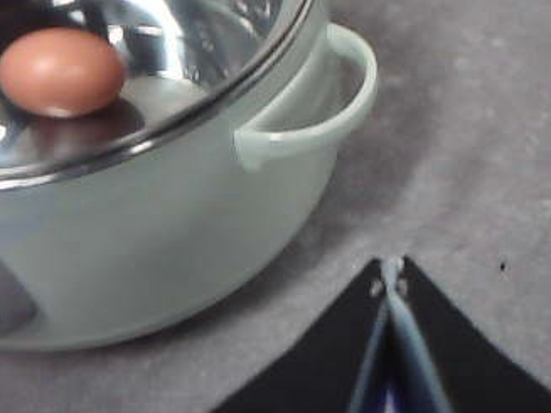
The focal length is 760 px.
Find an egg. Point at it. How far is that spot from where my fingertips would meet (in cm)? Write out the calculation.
Where the fingertips would meet: at (390, 277), depth ≈ 13.4 cm
Egg: at (61, 71), depth ≈ 35.8 cm
Forward = object depth − fingertip depth = 35.8 − 13.4 = 22.4 cm
Right of the fingertips ≈ -15.4 cm
Down from the fingertips ≈ -5.4 cm
Distance = √(forward² + right² + down²) = √(22.4² + (-15.4)² + (-5.4)²) = 27.7 cm
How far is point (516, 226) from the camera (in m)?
0.401
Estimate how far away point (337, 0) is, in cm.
52.0
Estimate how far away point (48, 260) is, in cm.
27.7
